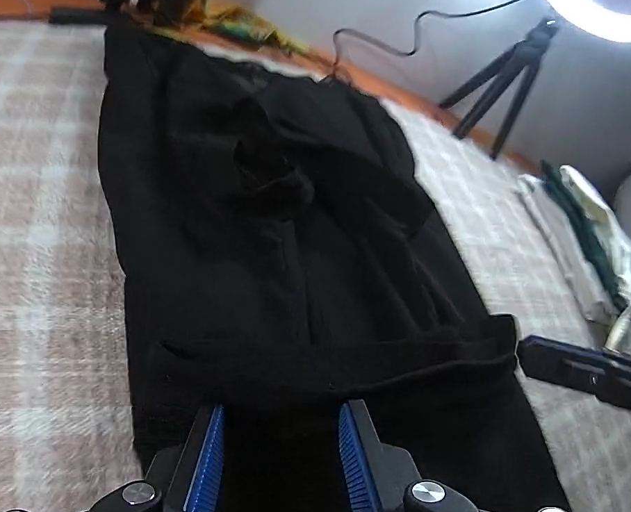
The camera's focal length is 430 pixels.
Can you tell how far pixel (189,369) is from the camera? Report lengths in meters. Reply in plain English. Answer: It's roughly 0.126m from the lens.
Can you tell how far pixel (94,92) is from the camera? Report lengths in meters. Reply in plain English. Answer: It's roughly 0.221m from the lens.
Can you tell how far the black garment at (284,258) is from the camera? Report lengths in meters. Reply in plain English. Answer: It's roughly 0.191m from the lens.
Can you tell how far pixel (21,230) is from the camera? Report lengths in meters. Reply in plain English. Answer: It's roughly 0.147m from the lens.
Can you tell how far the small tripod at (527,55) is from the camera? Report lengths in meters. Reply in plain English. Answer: It's roughly 0.434m from the lens.
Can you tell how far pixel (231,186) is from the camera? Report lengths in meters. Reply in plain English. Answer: It's roughly 0.190m from the lens.
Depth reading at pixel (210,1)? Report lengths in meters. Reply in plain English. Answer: I'd estimate 0.362m.
